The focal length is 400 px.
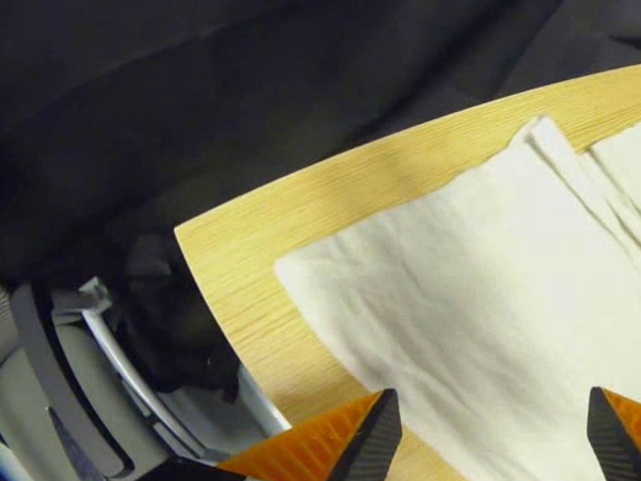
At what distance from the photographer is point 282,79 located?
22.61 inches

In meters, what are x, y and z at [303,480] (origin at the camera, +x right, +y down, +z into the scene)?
(-0.013, 0.071, 0.089)

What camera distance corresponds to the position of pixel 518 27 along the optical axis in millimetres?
503

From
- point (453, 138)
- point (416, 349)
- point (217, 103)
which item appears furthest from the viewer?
point (217, 103)

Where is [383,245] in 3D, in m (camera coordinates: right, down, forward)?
(0.040, 0.004, 0.252)

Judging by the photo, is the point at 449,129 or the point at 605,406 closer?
the point at 605,406

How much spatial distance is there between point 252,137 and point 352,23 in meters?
0.271

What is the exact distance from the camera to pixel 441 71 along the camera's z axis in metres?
0.648

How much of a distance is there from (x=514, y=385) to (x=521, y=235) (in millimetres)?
122

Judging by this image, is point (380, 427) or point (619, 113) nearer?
point (380, 427)

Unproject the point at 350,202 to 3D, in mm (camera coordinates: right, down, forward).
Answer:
(19, -29, 264)

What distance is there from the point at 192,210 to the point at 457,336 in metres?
0.652

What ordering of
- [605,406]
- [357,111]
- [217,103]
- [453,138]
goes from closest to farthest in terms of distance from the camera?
[605,406], [453,138], [217,103], [357,111]

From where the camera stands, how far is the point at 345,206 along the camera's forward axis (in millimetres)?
263

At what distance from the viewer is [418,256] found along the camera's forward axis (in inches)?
9.82

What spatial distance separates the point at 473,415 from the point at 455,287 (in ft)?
0.314

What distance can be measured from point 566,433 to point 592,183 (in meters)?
0.230

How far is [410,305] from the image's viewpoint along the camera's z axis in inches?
9.35

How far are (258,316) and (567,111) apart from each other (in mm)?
338

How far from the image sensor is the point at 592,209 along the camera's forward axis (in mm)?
256

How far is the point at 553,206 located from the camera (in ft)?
0.852

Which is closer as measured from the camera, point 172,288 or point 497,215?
point 497,215

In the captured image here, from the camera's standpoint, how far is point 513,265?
0.245 meters
